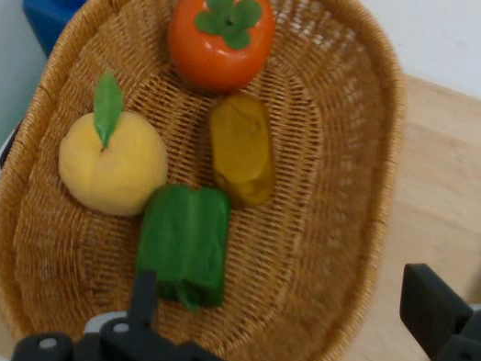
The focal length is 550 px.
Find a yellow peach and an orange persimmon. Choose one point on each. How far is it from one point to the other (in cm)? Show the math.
Yellow peach: at (112, 164), depth ≈ 39.2 cm
Orange persimmon: at (219, 41), depth ≈ 42.9 cm
Gap across the image ≈ 12.5 cm
Depth gap = 42.9 − 39.2 = 3.7 cm
Distance = √(gap across the image² + depth gap²) = √(12.5² + 3.7²) = 13.0 cm
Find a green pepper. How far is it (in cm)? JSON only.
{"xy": [185, 242], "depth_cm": 37.5}
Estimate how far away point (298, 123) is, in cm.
47.3
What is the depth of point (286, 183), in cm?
45.6
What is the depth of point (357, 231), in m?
0.39
